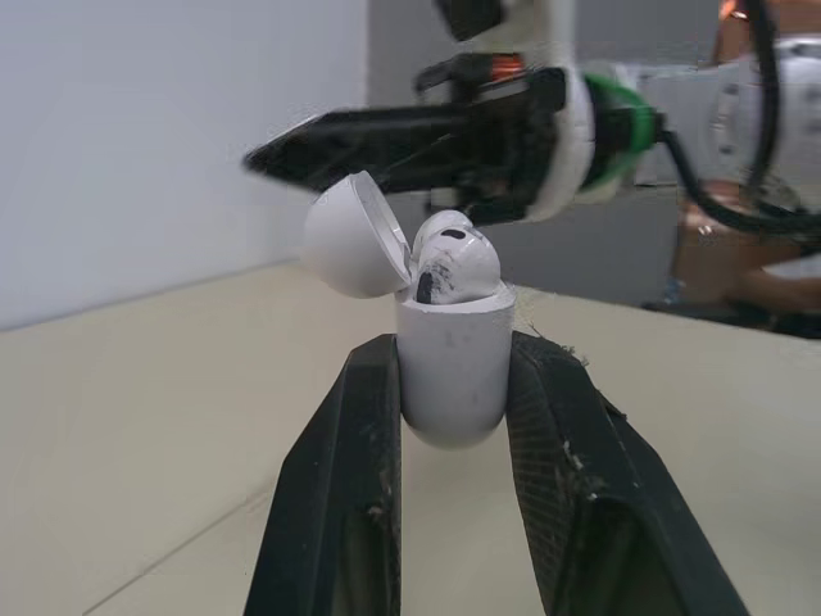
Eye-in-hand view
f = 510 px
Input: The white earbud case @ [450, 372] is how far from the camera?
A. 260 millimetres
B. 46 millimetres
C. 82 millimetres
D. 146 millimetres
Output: C
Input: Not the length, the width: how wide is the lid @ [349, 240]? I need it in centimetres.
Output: 1.8 centimetres
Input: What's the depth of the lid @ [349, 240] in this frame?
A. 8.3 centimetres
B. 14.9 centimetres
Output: A
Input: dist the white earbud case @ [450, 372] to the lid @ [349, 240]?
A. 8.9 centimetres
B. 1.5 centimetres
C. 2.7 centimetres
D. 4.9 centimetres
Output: C
